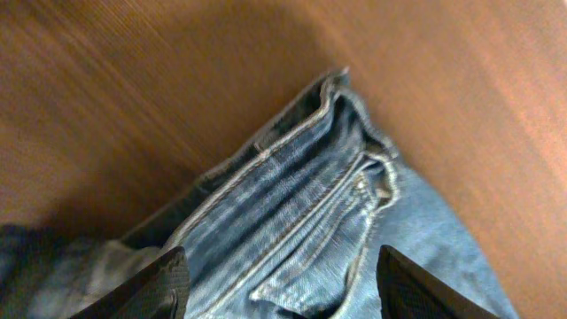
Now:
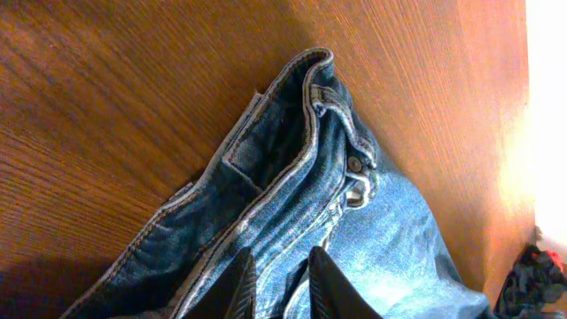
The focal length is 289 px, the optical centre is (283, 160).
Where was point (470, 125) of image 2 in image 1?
[549, 202]
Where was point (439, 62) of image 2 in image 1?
[490, 147]
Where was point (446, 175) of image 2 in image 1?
[523, 256]
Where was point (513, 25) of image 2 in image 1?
out of view
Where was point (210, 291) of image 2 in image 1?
on the gripper
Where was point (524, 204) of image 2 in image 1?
out of view
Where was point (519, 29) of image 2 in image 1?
out of view
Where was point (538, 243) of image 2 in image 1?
out of view
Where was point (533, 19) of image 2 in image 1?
out of view
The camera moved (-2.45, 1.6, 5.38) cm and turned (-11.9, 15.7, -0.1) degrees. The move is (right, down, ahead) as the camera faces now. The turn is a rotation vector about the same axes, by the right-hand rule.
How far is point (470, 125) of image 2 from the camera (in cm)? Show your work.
Same point in image 1: (549, 202)
Lens distortion: small
Without the rotation = (549, 202) rotated by (11.9, -15.7, 0.1) degrees = (428, 140)
Shift in x = 428 - 470 = -42 px
Pixels from centre = 428 - 283 = 145 px
Depth = (focal length × move right - pixels from centre × move ahead) / shift = (289 × (-2.45) - 145 × 5.38) / (-42) = (-708.05 - 780.1) / (-42) = -1488.15 / (-42) = 35.4 cm
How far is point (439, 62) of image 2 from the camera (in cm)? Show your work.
Same point in image 1: (490, 147)
Lens distortion: small
Without the rotation = (490, 147) rotated by (11.9, -15.7, 0.1) degrees = (392, 91)
Shift in x = 392 - 439 = -47 px
Pixels from centre = 392 - 283 = 109 px
Depth = (focal length × move right - pixels from centre × move ahead) / shift = (289 × (-2.45) - 109 × 5.38) / (-47) = (-708.05 - 586.42) / (-47) = -1294.47 / (-47) = 27.5 cm
